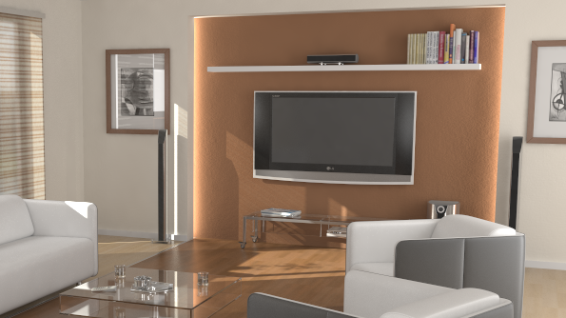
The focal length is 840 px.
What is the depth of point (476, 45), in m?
7.63
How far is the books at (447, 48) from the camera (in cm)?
773.0
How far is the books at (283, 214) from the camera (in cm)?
839.4
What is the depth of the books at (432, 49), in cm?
779.0
